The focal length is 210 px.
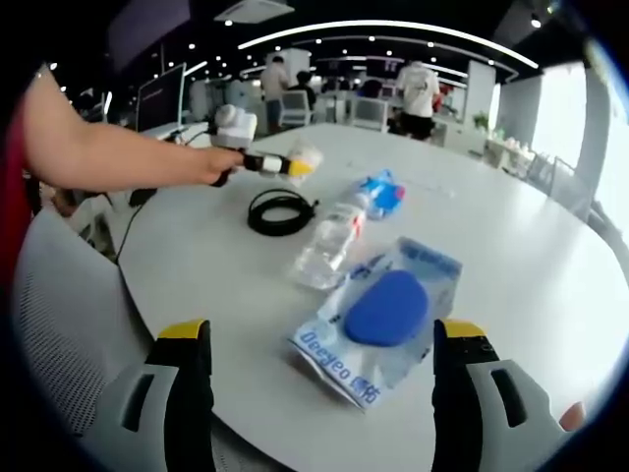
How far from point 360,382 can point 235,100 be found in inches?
172.88

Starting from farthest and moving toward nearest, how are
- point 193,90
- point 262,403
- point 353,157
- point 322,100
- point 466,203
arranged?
point 193,90 > point 322,100 > point 353,157 > point 466,203 > point 262,403

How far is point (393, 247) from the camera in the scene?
0.901 feet

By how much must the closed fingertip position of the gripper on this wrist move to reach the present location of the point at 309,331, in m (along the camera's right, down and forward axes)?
(-0.020, 0.037, 0.050)

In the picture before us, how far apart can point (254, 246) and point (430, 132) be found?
2.81 meters

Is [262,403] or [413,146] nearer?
[262,403]

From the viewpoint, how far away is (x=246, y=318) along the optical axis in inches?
8.01

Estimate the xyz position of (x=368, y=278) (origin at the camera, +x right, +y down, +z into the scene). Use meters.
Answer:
(0.060, 0.057, 0.244)

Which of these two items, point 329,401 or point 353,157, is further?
point 353,157

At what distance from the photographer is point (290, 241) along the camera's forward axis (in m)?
0.31

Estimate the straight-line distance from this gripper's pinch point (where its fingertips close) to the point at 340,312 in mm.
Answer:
85

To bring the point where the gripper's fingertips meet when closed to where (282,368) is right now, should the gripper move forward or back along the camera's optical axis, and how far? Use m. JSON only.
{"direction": "forward", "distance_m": 0.035}

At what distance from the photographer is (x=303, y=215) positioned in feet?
1.10

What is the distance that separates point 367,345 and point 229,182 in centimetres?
46.2

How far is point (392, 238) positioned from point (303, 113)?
279.7 centimetres

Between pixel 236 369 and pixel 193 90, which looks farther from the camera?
pixel 193 90

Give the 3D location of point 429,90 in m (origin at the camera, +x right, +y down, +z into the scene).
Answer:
(1.338, -1.700, 1.824)

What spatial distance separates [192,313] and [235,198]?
269 millimetres

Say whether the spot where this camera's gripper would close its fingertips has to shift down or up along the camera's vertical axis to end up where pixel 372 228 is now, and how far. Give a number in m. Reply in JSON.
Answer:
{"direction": "up", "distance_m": 0.061}

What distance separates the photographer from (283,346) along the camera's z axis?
18.0cm

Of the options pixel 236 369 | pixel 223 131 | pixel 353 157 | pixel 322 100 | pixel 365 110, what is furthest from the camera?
pixel 322 100

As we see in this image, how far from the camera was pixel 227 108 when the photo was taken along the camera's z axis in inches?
10.56

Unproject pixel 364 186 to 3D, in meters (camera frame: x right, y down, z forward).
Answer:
(0.081, -0.082, 0.363)

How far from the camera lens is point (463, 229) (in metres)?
0.33

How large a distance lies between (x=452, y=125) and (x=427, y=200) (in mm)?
2795

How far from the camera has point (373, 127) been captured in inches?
88.53

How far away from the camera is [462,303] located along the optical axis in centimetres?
21.0
